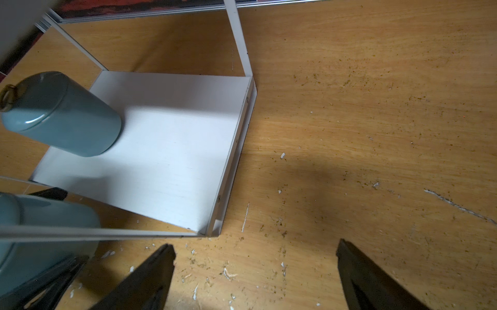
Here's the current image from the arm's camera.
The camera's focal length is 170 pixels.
the blue canister at (50,110) sideways correction: 21 cm left
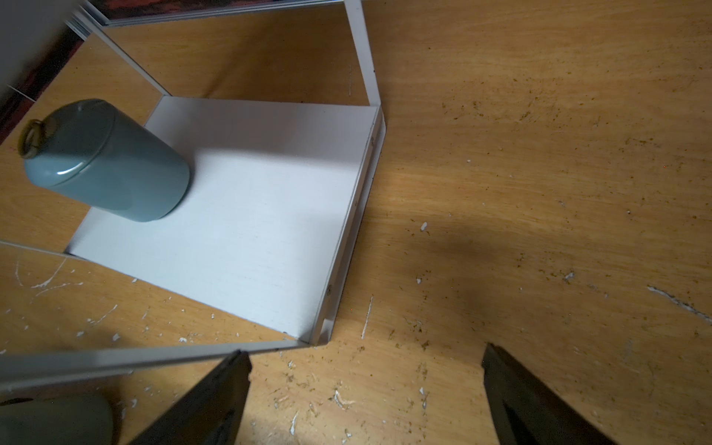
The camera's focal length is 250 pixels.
the blue canister at (95,158) sideways correction: 19 cm left
